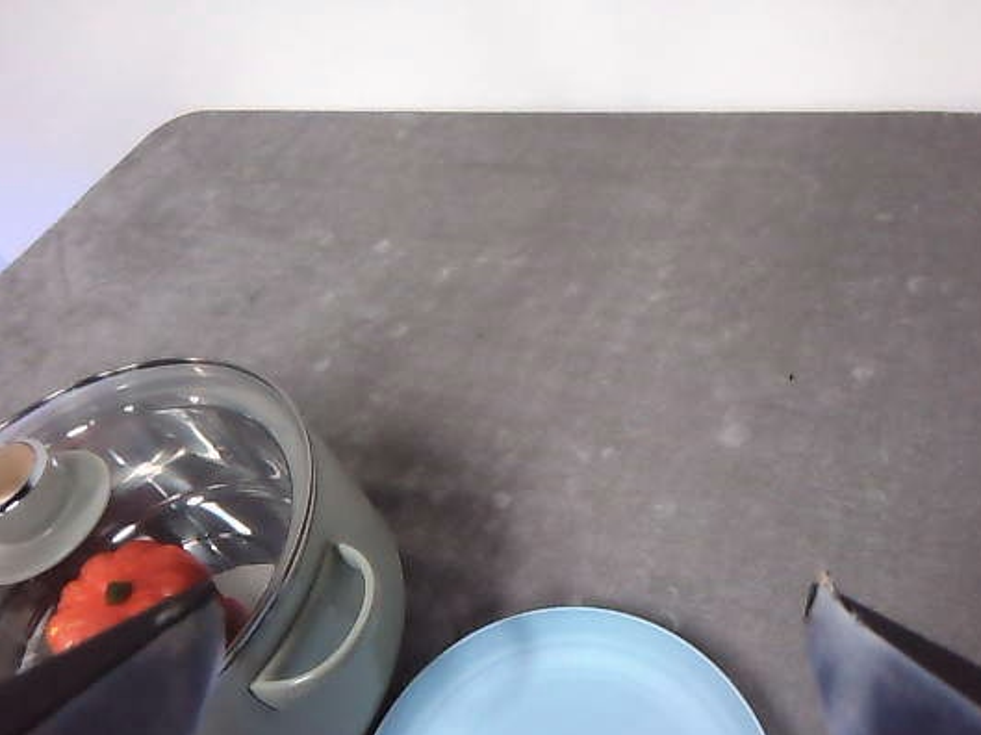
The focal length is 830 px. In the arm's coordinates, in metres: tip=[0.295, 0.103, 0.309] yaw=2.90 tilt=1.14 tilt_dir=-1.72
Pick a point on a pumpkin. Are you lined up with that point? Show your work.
Pumpkin: pixel (128, 587)
Where the gripper would land if lowered vertically: below the picture
Error right in the picture: about -0.227 m
Error up in the picture: about 0.154 m
Picture right, in the arm's axes = (cos(yaw), sin(yaw)) = (cos(2.90), sin(2.90)) = (-0.971, 0.239)
Picture up, in the arm's axes = (-sin(yaw), cos(yaw)) = (-0.239, -0.971)
Move = error right * picture right + error up * picture up = -0.227 * (-0.971, 0.239) + 0.154 * (-0.239, -0.971) = (0.184, -0.204) m
New position = tip + move = (0.295, 0.103) + (0.184, -0.204) = (0.479, -0.101) m
Length of the move = sqrt(0.184^2 + (-0.204)^2) = 0.275 m
Lined up (within 0.02 m)? 0.275 >= 0.02, so no
